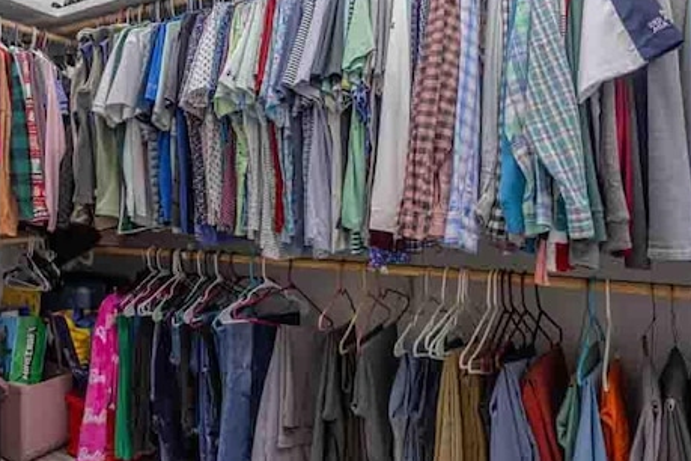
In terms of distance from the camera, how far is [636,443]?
1.17 m

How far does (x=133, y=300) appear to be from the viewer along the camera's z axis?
1812mm

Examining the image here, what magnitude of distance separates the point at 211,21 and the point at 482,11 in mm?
802

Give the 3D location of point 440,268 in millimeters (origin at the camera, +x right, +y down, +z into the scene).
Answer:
(275, 111, 1494)

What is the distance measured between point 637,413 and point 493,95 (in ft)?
2.81

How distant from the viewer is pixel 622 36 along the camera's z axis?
936 mm

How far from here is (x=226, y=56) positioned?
1.39 m

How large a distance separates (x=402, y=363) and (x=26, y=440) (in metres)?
1.58

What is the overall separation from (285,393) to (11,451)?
4.09ft

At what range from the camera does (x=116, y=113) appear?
5.06 feet

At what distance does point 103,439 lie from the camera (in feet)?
5.91

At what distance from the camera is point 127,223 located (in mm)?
1643

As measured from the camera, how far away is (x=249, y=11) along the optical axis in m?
1.40

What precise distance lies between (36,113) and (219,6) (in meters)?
0.80

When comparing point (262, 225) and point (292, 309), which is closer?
point (262, 225)

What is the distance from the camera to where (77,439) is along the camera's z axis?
1987mm

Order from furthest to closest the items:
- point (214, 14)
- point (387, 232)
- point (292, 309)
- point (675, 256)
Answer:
point (292, 309)
point (214, 14)
point (387, 232)
point (675, 256)

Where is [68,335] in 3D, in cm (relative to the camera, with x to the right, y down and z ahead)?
(-119, 45, 203)

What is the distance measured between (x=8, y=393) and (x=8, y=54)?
1.34 m

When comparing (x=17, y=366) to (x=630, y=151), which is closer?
(x=630, y=151)

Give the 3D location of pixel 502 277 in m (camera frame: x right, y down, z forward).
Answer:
(0.42, 0.13, 1.40)

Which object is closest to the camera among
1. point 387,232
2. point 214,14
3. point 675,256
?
point 675,256

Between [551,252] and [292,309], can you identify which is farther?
[292,309]
